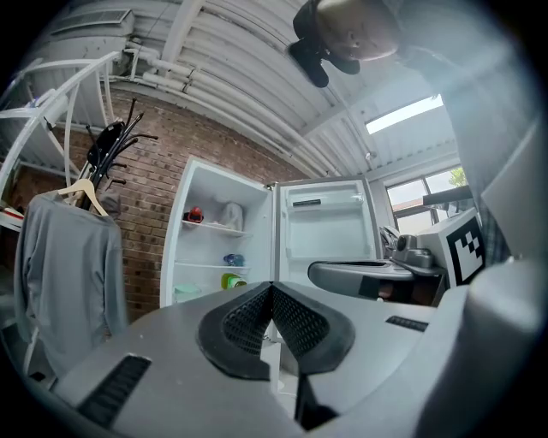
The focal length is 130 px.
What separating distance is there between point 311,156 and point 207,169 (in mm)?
1805

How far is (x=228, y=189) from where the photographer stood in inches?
27.11

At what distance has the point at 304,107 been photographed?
1.37 meters

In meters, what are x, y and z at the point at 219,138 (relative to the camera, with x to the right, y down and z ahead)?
(-0.574, -0.881, 1.230)

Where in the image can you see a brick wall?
(150, 222)

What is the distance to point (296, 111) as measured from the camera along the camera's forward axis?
1430 mm

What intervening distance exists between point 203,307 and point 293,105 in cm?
202.0

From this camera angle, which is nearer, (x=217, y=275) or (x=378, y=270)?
(x=378, y=270)

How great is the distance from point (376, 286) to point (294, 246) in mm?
494

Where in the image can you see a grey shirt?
(68, 274)

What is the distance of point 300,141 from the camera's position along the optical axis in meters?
1.55

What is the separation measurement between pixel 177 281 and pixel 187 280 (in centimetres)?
6.6

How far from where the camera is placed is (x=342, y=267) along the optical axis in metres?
0.12

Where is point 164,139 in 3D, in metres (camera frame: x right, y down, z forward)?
(-0.957, -0.702, 0.849)

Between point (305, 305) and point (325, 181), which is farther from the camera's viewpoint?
point (325, 181)

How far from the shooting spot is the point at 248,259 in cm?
77.0

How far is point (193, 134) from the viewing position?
104.0 cm

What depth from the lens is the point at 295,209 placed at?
587 mm
